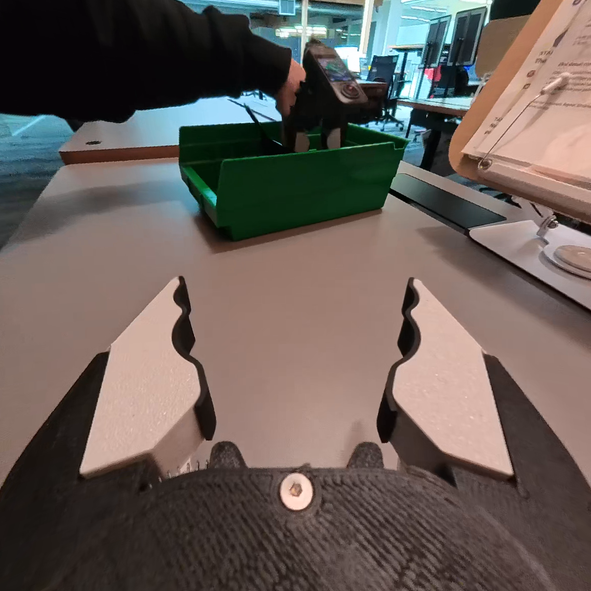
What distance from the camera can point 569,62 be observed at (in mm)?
266

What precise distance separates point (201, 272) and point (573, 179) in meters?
0.366

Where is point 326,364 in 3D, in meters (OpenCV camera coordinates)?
(0.024, 0.055, 0.222)

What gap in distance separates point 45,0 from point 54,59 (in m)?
0.044

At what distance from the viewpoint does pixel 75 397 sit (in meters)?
0.070

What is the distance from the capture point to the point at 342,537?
4.4 cm

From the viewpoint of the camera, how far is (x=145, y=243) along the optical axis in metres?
0.357

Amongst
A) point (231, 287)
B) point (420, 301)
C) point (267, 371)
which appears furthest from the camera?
point (231, 287)

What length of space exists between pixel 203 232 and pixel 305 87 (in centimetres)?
23.9

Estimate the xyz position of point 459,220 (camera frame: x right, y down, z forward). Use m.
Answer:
(0.257, -0.118, 0.438)

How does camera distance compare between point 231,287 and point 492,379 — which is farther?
point 231,287

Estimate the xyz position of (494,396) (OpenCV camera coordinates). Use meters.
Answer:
(0.051, 0.026, 0.071)

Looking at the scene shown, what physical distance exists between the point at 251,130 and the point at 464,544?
552 millimetres

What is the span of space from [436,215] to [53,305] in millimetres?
521

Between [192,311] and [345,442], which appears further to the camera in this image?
[192,311]

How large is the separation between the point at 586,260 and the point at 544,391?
233 millimetres

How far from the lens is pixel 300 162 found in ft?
1.098

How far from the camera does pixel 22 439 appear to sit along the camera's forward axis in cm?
17.2

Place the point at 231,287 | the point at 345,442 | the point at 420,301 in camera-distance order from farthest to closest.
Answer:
the point at 231,287, the point at 345,442, the point at 420,301

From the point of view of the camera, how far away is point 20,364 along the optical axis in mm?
213

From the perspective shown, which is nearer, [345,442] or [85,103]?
[345,442]

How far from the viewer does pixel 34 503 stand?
0.167ft

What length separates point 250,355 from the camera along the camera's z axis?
226 millimetres
